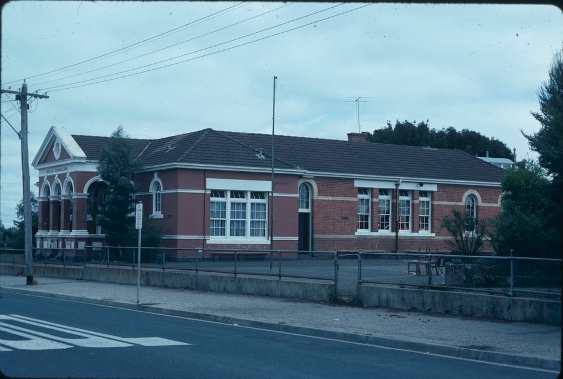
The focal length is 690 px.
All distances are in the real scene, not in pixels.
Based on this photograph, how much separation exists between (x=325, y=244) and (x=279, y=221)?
368 centimetres

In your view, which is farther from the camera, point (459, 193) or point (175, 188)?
point (459, 193)

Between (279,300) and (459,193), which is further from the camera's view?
(459,193)

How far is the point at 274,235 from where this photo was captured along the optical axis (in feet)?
126

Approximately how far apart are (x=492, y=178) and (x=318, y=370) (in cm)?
4005

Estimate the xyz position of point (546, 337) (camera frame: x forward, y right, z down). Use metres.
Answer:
(12.77, 4.90, 2.74)

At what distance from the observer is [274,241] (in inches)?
1511

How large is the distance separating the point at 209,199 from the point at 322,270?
17.4 meters

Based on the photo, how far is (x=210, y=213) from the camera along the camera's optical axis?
36844 millimetres

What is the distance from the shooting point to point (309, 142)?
44.8 metres

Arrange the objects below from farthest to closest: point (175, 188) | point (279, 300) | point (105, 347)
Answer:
point (175, 188) → point (279, 300) → point (105, 347)

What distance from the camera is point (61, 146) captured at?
41.7 meters

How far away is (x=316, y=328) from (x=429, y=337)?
245 cm

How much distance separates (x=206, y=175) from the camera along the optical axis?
121 feet

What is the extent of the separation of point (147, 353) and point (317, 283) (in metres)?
9.44

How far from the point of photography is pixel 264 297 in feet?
70.5

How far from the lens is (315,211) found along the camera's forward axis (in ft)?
133

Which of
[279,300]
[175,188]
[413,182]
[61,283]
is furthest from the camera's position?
[413,182]

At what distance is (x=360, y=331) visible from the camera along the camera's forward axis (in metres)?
14.0

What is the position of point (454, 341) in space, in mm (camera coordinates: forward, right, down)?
(12672, 3184, 2790)

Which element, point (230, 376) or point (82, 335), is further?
point (82, 335)

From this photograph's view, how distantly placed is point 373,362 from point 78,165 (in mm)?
31986

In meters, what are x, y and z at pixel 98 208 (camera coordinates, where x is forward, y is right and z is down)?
(39.00, -10.37, 1.10)
